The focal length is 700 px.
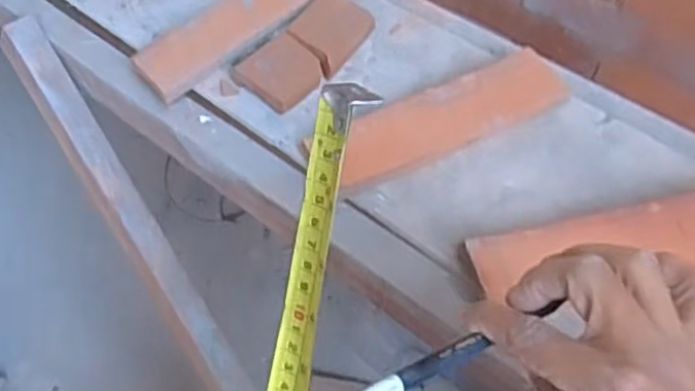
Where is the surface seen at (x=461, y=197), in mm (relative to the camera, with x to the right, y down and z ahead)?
(88, -1, 594)

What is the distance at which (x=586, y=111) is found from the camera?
2.092 ft

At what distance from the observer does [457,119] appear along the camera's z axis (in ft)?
1.97

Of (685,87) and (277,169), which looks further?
(685,87)

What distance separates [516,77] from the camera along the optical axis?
634 millimetres

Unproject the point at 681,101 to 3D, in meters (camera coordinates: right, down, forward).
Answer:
(0.402, -0.121, 0.942)

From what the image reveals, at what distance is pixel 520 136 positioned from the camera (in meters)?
0.61

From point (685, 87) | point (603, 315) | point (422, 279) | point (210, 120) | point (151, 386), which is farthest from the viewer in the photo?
point (151, 386)

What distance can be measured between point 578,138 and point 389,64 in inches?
6.73

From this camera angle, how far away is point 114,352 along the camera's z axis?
58.54 inches

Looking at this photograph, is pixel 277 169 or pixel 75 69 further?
pixel 75 69

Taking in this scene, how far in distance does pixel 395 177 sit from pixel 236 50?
19.4cm

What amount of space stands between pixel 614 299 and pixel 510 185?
10.31 inches

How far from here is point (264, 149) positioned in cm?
61.4

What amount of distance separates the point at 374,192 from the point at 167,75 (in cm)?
21.7

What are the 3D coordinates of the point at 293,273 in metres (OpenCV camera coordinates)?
(-0.024, 0.033, 0.304)

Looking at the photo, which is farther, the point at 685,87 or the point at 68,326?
the point at 68,326

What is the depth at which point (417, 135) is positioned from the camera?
59.7cm

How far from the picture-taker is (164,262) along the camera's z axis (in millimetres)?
763

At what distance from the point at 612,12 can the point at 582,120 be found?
1.109 ft

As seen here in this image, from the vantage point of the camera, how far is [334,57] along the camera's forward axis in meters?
0.66

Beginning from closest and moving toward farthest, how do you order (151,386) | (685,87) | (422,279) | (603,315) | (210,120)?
(603,315) < (422,279) < (210,120) < (685,87) < (151,386)

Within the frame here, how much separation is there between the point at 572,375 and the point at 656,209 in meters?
0.27
